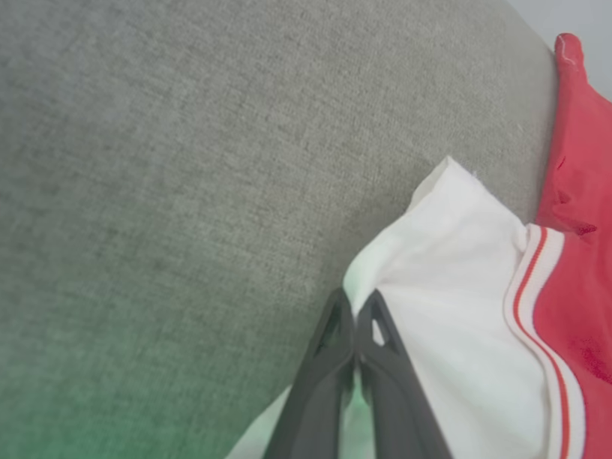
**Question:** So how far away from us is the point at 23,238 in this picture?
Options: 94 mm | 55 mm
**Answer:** 94 mm

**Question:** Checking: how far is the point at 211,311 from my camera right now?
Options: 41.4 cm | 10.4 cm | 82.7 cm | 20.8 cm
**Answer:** 10.4 cm

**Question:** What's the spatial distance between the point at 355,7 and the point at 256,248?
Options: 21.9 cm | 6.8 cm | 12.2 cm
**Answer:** 12.2 cm

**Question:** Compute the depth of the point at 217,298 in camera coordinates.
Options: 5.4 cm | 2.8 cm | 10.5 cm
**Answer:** 10.5 cm

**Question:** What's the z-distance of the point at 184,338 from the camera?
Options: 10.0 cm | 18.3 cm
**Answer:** 10.0 cm

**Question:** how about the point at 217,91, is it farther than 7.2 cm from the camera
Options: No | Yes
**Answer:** Yes

